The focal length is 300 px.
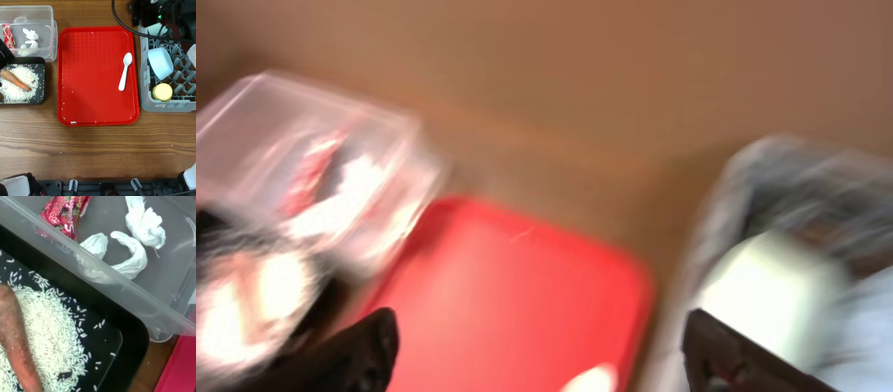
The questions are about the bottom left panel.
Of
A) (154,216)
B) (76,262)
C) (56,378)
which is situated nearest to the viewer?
(76,262)

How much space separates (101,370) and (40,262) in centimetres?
13.5

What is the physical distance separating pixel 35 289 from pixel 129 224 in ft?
0.43

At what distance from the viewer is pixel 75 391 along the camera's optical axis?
31.8 centimetres

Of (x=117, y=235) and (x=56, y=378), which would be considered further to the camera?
(x=117, y=235)

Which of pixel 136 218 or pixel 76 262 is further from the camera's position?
pixel 136 218

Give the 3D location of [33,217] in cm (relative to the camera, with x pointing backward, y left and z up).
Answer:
(-22.5, 5.1, 6.0)

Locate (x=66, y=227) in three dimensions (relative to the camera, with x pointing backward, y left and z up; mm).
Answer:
(-326, 35, 74)

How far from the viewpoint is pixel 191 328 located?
26.3cm

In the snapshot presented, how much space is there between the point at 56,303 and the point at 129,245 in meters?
0.11

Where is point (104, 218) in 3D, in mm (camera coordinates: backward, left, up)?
(-360, -7, 91)

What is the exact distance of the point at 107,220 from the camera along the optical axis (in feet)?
1.18

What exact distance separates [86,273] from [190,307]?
126mm

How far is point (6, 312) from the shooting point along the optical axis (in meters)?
0.28

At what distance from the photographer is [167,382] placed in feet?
1.18

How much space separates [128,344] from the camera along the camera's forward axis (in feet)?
1.11

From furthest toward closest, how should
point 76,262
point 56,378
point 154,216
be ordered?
point 154,216
point 56,378
point 76,262

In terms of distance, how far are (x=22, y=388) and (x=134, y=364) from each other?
0.386 feet

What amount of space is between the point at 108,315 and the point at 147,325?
1.70 inches

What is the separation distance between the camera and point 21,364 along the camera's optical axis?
283 mm

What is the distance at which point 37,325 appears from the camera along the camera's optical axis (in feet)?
1.03

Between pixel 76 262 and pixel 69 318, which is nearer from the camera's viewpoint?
pixel 76 262

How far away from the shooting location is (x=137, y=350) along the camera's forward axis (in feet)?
1.05
